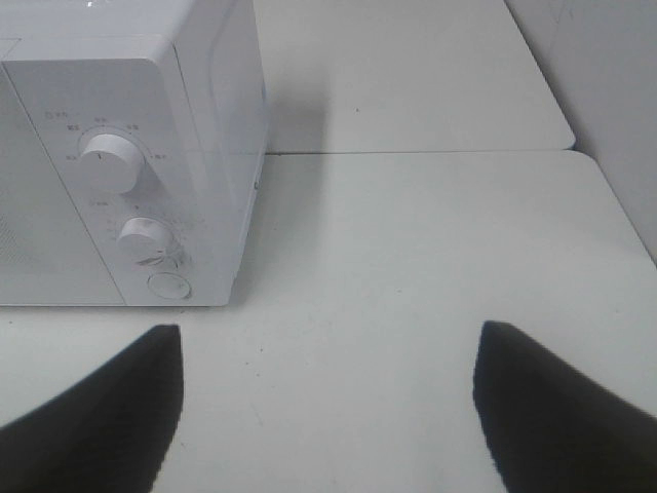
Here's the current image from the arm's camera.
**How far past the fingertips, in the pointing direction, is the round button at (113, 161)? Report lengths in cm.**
Looks like 22.0 cm.

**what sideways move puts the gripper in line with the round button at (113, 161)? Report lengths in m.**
0.131 m left, more or less.

